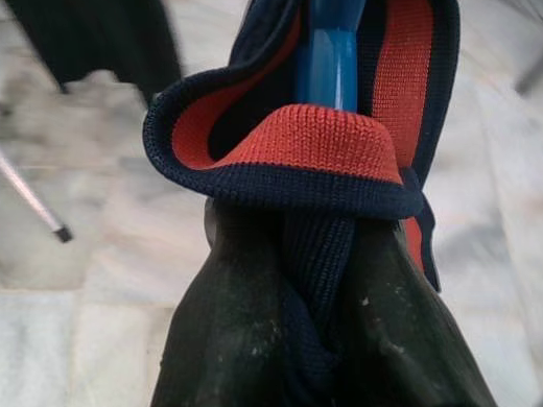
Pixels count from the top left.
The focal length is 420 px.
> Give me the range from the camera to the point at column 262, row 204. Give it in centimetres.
approximately 6.2 centimetres
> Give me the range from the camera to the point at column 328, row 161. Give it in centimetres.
approximately 6.3 centimetres
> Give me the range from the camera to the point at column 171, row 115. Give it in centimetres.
approximately 8.1 centimetres
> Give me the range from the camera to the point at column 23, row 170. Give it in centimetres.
approximately 98.0 centimetres
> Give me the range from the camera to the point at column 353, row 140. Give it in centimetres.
approximately 6.4 centimetres
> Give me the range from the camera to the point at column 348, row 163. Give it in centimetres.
approximately 6.4 centimetres
